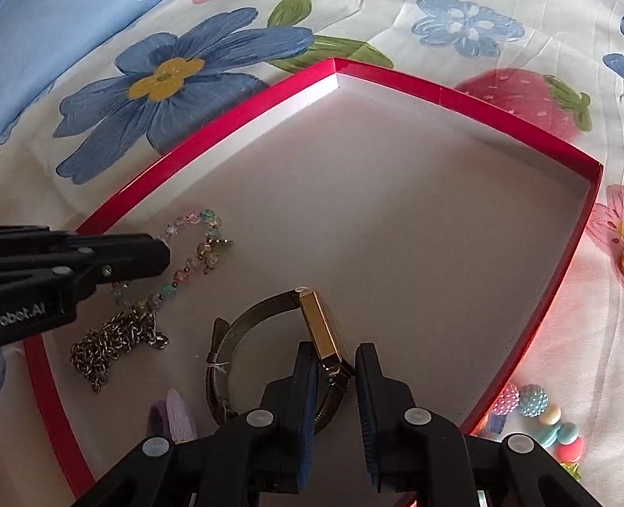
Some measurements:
The estimated distance from the watch located at (318, 338) to point (208, 234) is 10cm.
Subtracting the depth of point (390, 249) from that of point (97, 128) gives 11cm.
From the lens, the watch located at (318, 338) is about 12cm away.
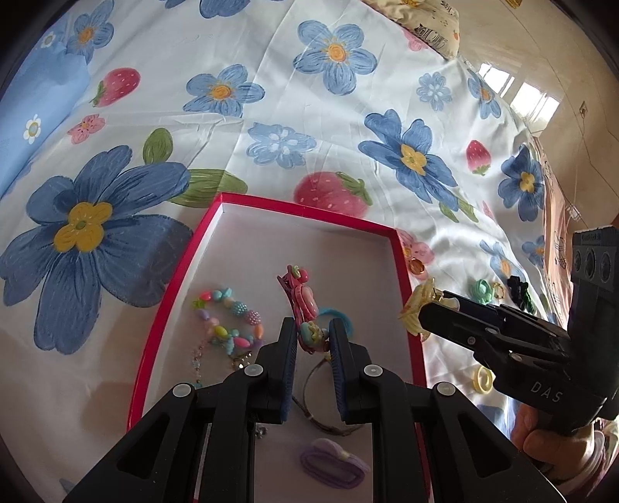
The estimated distance from point (211, 221) to the red box located at (402, 294) is 21cm.
Subtracting the depth of point (317, 392) from that of point (211, 93) gives 14cm.
From the lens, the red box located at (402, 294) is about 23cm away.
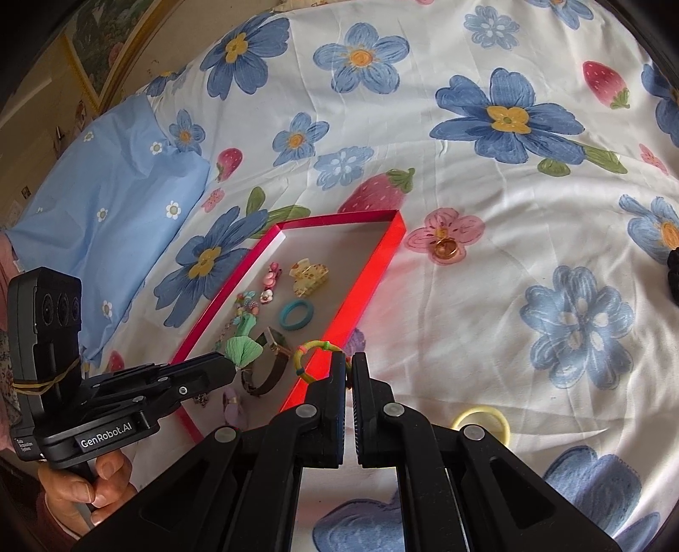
The estimated distance from point (338, 237) to point (508, 327) is 22cm.
Subtracting the depth of point (508, 327) from that of point (545, 174) gives 6cm.
From the lens, point (541, 150) is about 26cm away.
